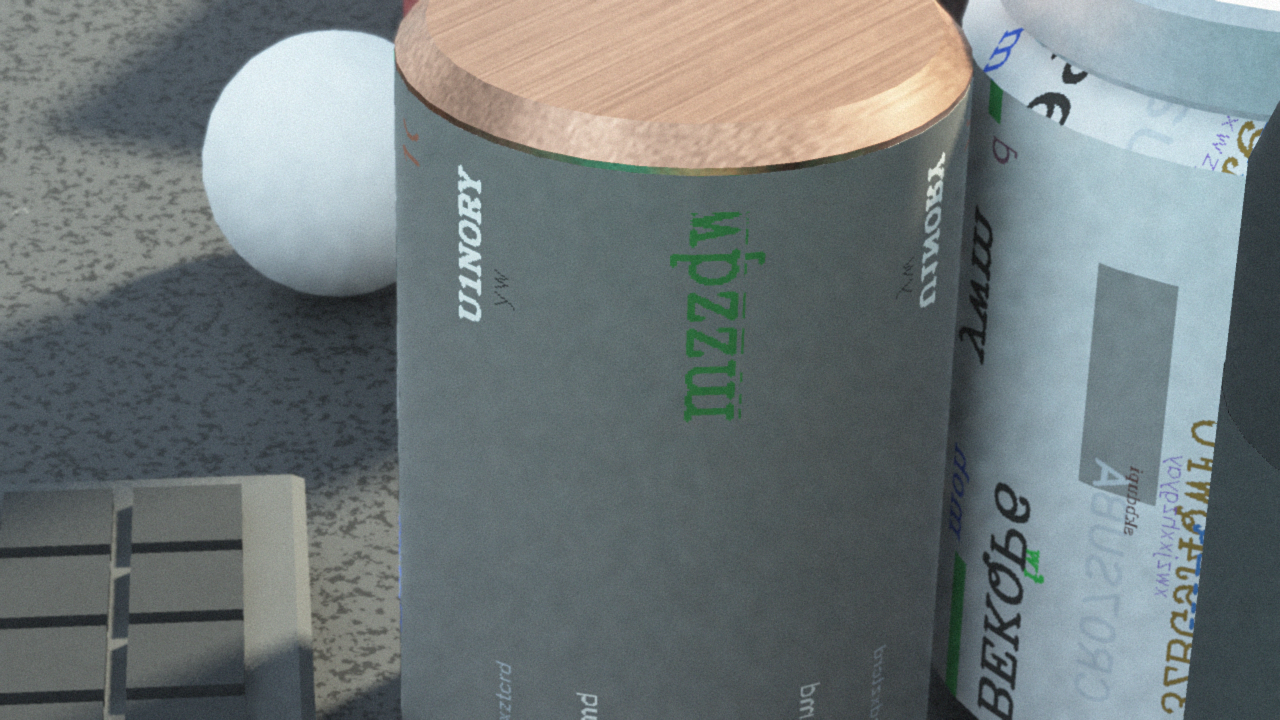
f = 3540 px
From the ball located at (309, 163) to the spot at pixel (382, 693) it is 12 cm.
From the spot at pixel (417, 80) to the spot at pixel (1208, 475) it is 11 cm.
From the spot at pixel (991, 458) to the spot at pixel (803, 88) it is 7 cm.
